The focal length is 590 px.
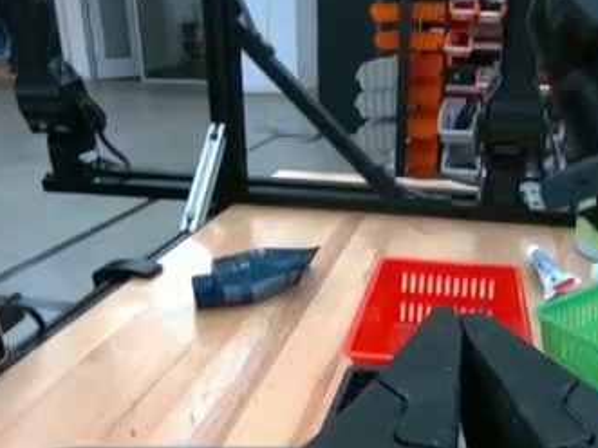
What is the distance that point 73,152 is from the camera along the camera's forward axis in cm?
92.6

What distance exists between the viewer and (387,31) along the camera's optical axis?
299.1 centimetres

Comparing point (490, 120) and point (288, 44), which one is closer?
point (490, 120)

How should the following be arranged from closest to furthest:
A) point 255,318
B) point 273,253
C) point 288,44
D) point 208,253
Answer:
point 255,318, point 273,253, point 208,253, point 288,44

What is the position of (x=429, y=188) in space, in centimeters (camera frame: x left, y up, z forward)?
(-18.7, 5.0, 82.2)

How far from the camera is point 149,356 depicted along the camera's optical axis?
1.531ft

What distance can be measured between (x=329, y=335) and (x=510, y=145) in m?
0.369

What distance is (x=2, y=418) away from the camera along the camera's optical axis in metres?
0.404

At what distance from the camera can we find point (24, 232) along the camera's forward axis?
11.107ft

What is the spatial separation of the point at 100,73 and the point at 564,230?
4953 mm

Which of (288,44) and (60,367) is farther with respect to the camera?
(288,44)

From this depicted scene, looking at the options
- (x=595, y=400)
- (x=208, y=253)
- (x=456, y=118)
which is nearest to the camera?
(x=595, y=400)

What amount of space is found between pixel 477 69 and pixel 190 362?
2.573m

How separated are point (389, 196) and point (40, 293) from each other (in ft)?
7.409

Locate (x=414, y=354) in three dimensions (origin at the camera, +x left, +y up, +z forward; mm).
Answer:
(-16, -18, 81)

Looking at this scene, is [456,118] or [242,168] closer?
[242,168]

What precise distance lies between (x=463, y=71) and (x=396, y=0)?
1.560 feet

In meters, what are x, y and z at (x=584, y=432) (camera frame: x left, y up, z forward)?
(-0.029, -0.021, 0.056)

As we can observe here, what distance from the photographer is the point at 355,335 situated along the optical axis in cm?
36.4

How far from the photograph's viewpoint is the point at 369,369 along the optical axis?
34.4 cm

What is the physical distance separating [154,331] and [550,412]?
1.543ft

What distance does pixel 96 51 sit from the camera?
5038mm

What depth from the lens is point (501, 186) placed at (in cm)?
72.6
